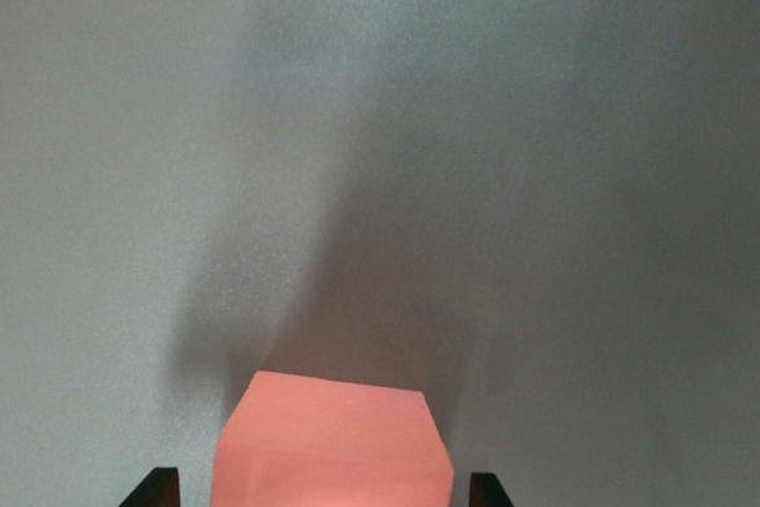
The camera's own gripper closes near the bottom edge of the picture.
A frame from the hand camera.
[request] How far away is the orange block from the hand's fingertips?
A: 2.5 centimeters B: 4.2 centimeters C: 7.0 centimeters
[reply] B
